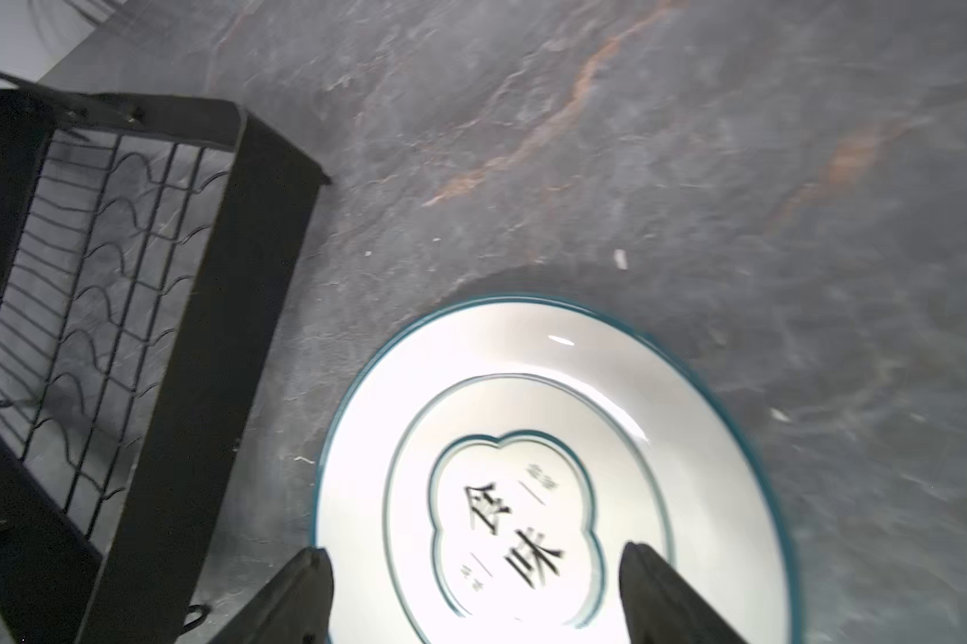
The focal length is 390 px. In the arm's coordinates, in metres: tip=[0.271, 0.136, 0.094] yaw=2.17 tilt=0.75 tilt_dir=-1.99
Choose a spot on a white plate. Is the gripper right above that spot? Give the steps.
White plate: pixel (527, 442)
Spot straight below the gripper: (554, 495)
Error right in the picture ≈ -0.012 m
Error up in the picture ≈ 0.020 m
Picture right, in the arm's axes = (cos(yaw), sin(yaw)) = (cos(2.17), sin(2.17)) = (-0.564, 0.826)
Picture up, in the arm's axes = (-sin(yaw), cos(yaw)) = (-0.826, -0.564)
Move = error right · picture right + error up · picture up = -0.012 · (-0.564, 0.826) + 0.020 · (-0.826, -0.564) = (-0.010, -0.021) m
Target = tip + move = (0.271, 0.136) + (-0.010, -0.021) = (0.261, 0.115) m
Distance to move = √((-0.010)² + (-0.021)²) = 0.023 m
Lined up (within 0.02 m)? 0.023 ≥ 0.02, so no
